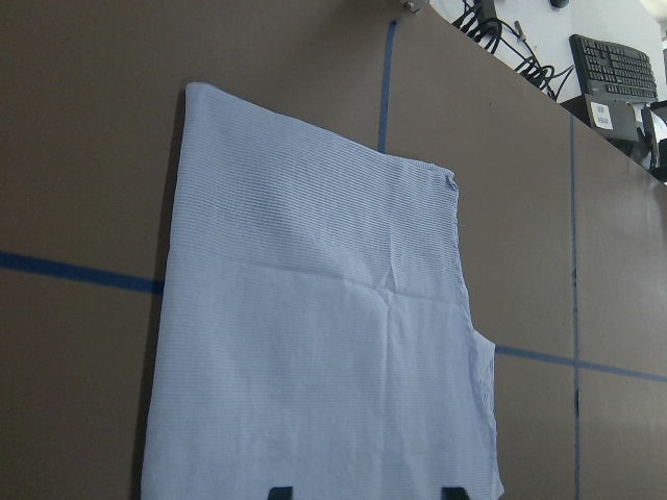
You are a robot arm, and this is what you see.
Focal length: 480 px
distance from camera to the spot at pixel (372, 236) (meters): 0.472
depth at the spot at pixel (210, 158) (meters): 0.379
more distant: the spot at pixel (27, 422) or the spot at pixel (94, 42): spot at pixel (94, 42)
